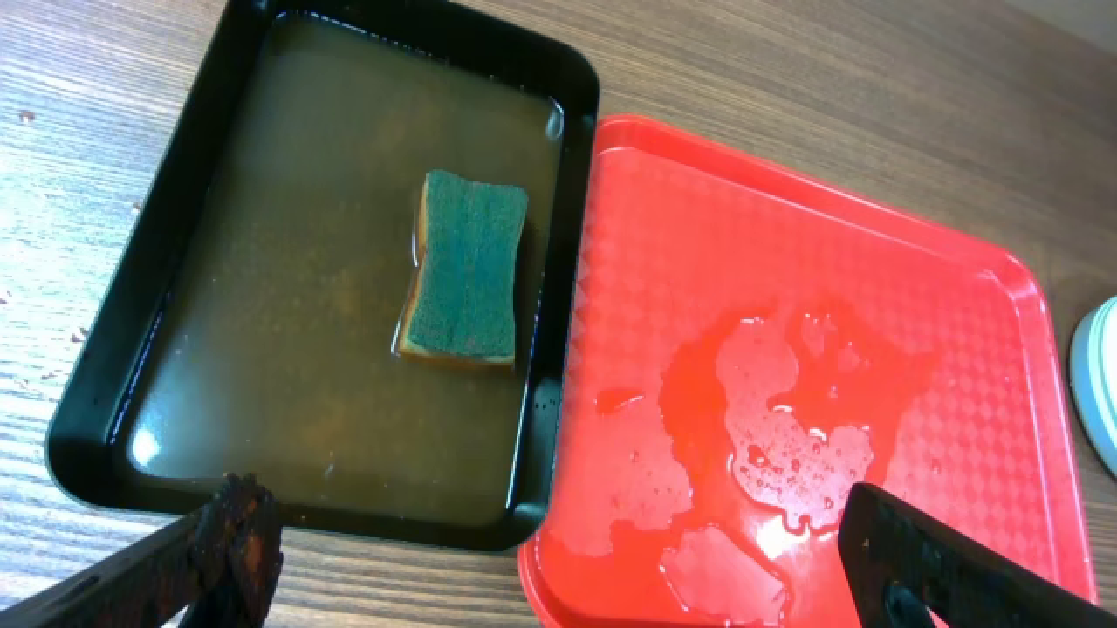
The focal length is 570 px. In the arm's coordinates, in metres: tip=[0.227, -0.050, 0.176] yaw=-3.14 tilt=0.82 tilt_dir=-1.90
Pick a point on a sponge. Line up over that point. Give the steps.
Sponge: pixel (466, 267)
Where the gripper would land: (426, 499)
Error right in the picture ≈ 0.008 m
Error up in the picture ≈ 0.108 m
Picture right, in the arm's axes = (cos(yaw), sin(yaw)) = (cos(-3.14), sin(-3.14)) = (-1.000, -0.002)
Picture up, in the arm's axes = (-sin(yaw), cos(yaw)) = (0.002, -1.000)
Move = error right × picture right + error up × picture up = 0.008 × (-1.000, -0.002) + 0.108 × (0.002, -1.000) = (-0.008, -0.108) m
Goal = tip + move = (0.227, -0.050) + (-0.008, -0.108) = (0.219, -0.158) m
Length of the move = √((-0.008)² + (-0.108)²) = 0.108 m
Lined up already (within 0.02 m)? 0.108 ≥ 0.02, so no
